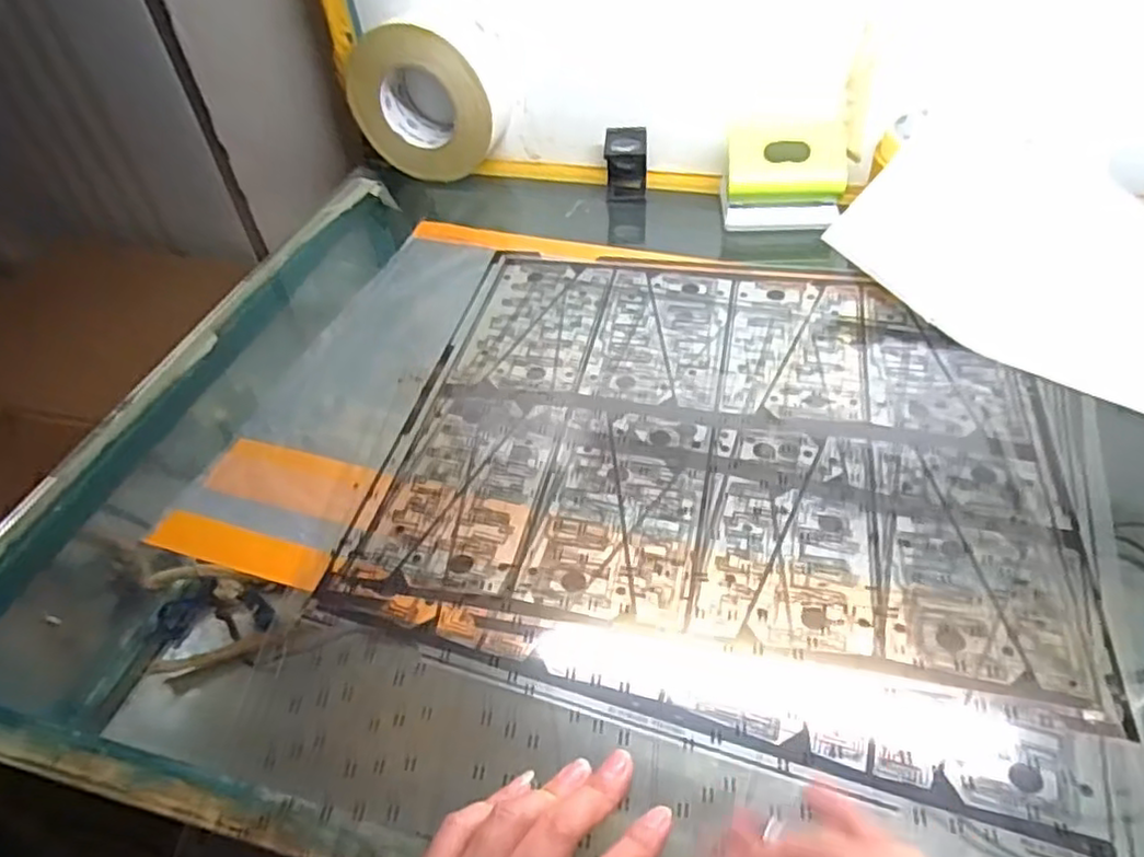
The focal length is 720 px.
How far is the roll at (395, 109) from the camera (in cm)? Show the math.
Edges: (419, 22), (420, 181)
Actual size ≈ 15.3 cm
Size in pixels = √((420 - 419)² + (181 - 22)²) = 159 px
Distance = focal length × actual size / size in pixels = 720 × 15.3 / 159 = 69.3 cm
